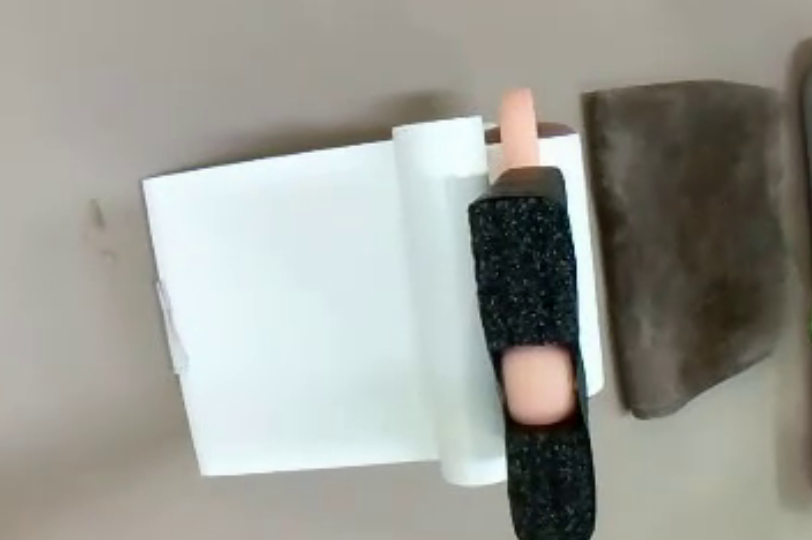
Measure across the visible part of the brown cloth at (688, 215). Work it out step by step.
Actual size ≈ 16.7 cm
Edge pixels: (681, 84), (698, 393)
Size in the image = √((698 - 681)² + (393 - 84)²) = 309 px
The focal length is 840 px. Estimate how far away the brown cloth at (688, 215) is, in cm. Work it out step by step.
Distance from the camera = focal length · actual size / size in the image = 840 · 16.7 / 309 = 45.4 cm
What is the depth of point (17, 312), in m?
0.23
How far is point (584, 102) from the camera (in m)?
0.39
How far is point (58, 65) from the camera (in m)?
0.23
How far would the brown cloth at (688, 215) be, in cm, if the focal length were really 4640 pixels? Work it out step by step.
Distance from the camera = focal length · actual size / size in the image = 4640 · 16.7 / 309 = 250.8 cm
